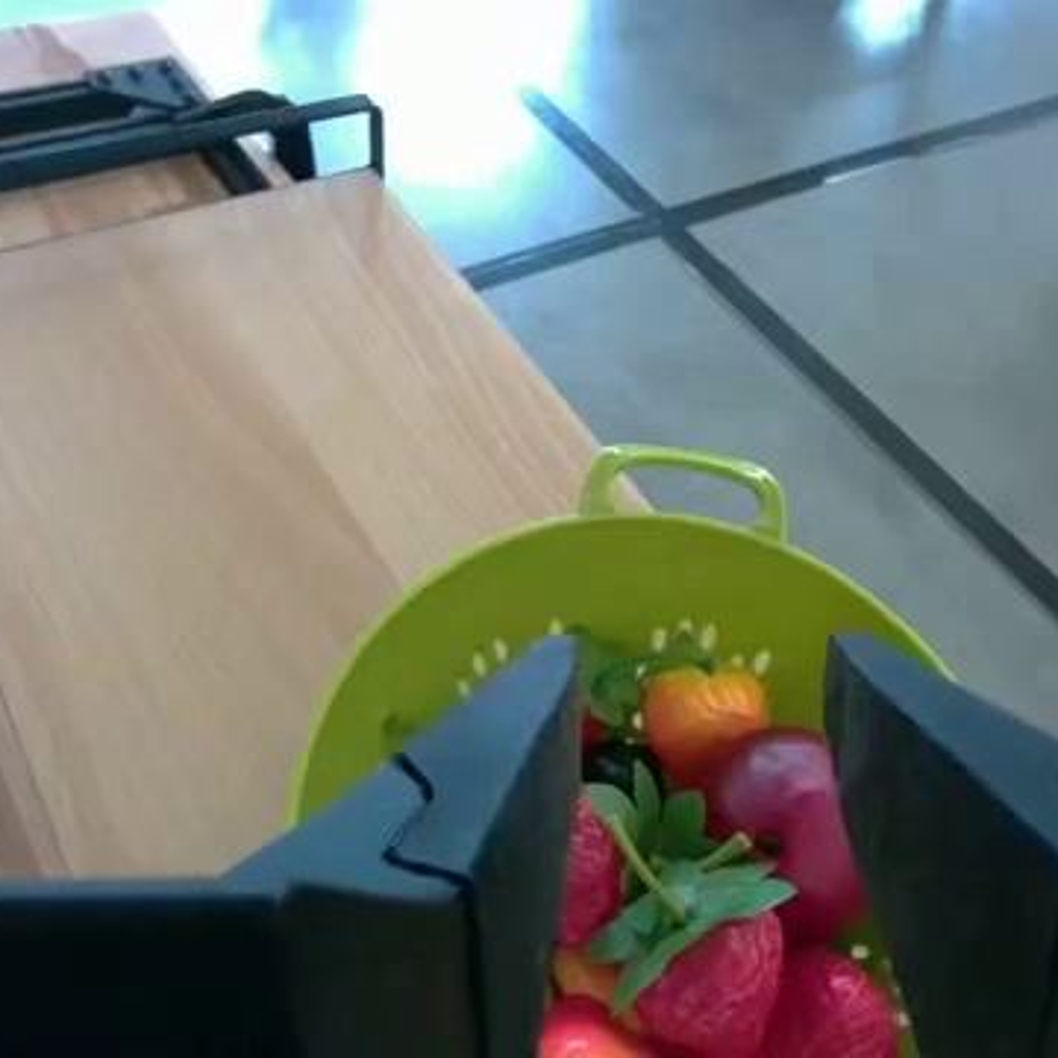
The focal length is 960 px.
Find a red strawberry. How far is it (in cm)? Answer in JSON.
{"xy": [706, 1003], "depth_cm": 17.0}
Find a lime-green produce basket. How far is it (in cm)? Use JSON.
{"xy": [621, 574], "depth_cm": 24.2}
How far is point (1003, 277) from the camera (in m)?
2.320
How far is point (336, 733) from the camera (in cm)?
19.4
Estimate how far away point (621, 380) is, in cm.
188.6
